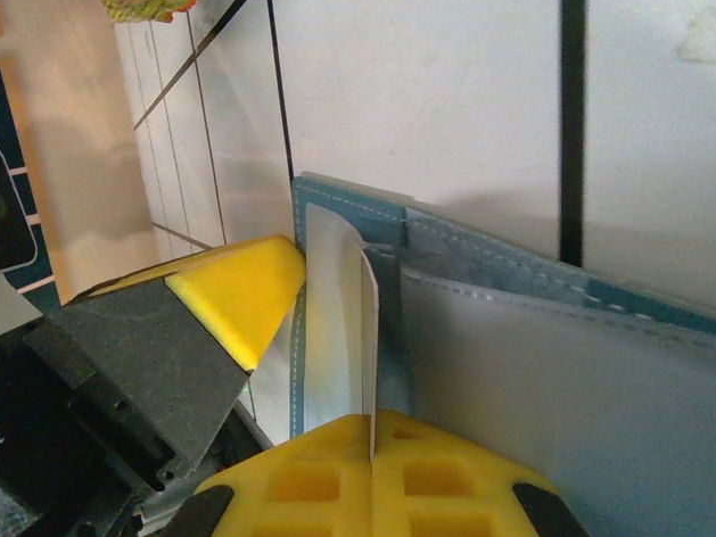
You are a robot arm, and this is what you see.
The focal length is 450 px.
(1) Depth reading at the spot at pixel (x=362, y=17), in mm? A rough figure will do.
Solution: about 97mm
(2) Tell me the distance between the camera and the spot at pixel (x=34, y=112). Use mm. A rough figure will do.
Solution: about 499mm
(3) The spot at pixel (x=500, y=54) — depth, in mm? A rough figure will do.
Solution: about 69mm
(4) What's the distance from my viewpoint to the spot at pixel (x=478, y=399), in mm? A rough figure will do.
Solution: about 80mm
